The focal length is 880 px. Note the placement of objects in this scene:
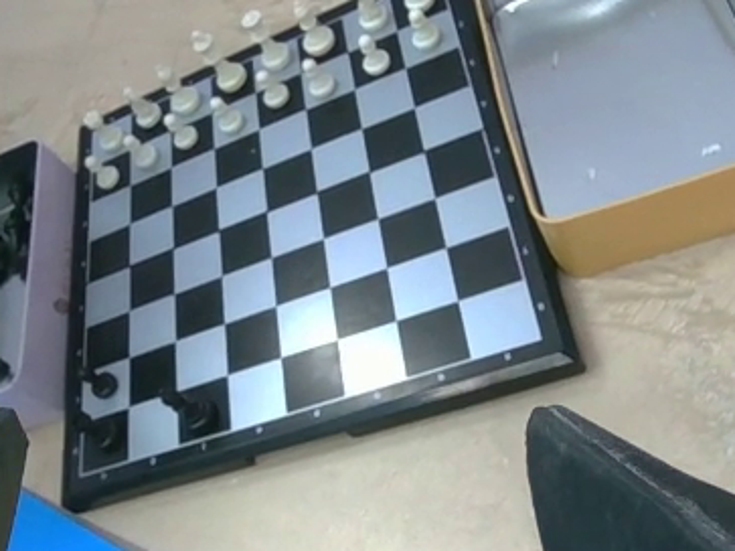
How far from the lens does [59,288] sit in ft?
1.729

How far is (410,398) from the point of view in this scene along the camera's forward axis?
1.342 feet

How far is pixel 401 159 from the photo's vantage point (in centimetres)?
48.1

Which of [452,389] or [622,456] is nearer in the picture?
[622,456]

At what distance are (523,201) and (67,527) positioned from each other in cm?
29.2

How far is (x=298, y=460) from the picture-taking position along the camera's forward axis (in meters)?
0.434

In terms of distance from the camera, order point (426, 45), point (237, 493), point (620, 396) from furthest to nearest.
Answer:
1. point (426, 45)
2. point (237, 493)
3. point (620, 396)

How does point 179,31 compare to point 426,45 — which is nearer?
point 426,45

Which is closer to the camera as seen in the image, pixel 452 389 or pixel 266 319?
pixel 452 389

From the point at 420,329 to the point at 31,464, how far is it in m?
0.251

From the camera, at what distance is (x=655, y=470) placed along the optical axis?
4.40 inches

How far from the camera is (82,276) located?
1.763ft

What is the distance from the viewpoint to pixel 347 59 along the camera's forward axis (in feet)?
1.756

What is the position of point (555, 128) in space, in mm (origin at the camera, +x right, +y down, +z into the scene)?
(95, -74, 468)

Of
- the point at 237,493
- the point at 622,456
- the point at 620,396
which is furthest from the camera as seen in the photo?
the point at 237,493

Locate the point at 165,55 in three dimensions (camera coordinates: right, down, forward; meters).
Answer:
(-0.148, -0.159, 0.639)

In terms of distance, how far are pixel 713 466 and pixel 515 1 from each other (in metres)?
0.280

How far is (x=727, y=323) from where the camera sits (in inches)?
15.29

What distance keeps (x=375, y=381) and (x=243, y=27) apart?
30.1 cm

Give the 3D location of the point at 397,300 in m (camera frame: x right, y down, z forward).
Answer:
(0.014, 0.013, 0.438)

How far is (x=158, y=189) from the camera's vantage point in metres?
0.545

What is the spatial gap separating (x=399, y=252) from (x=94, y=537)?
21.8 centimetres

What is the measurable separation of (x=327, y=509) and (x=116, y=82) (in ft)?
1.259
